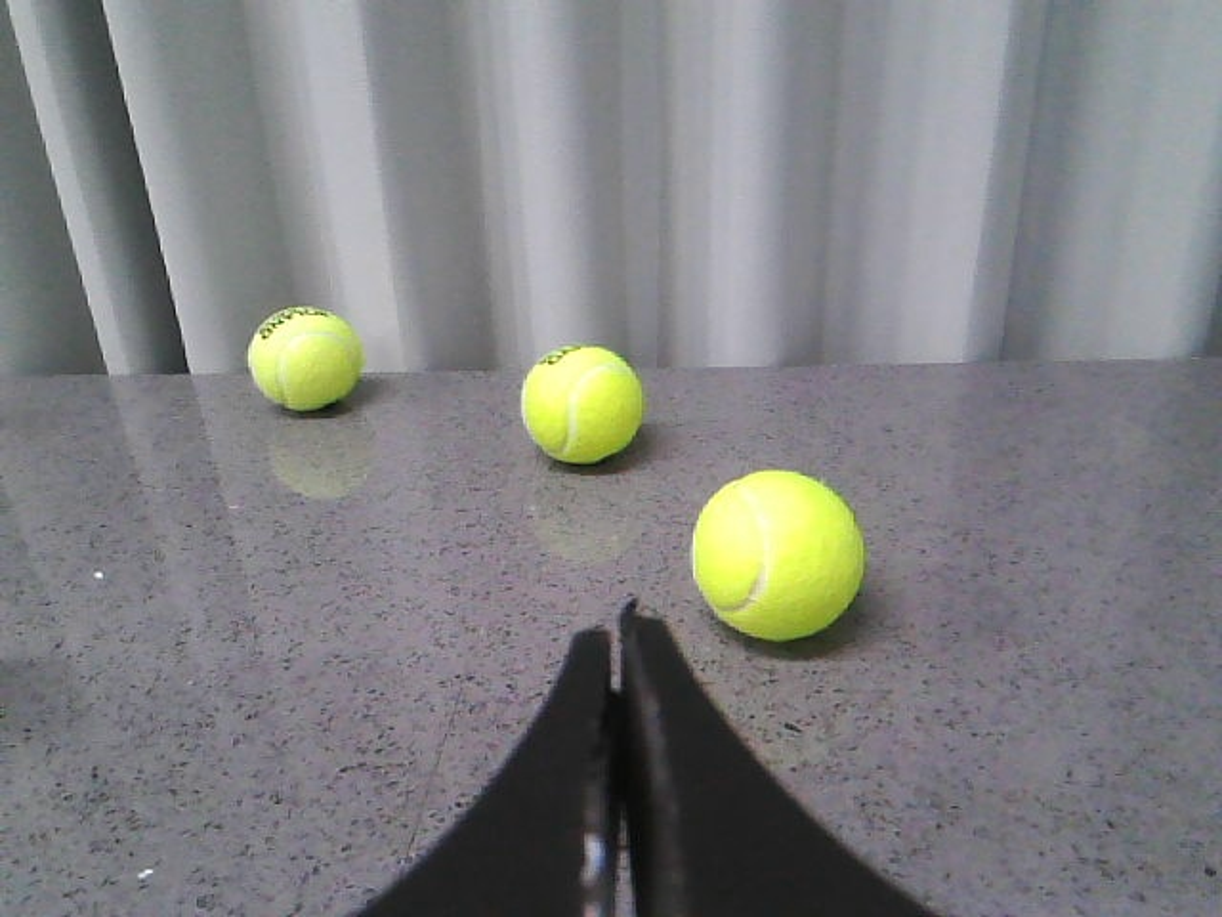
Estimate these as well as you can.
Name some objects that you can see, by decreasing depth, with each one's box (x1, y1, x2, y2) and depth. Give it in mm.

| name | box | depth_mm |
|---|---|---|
| yellow tennis ball | [246, 306, 363, 411] | 587 |
| yellow tennis ball | [521, 346, 645, 464] | 501 |
| yellow tennis ball | [693, 470, 867, 642] | 350 |

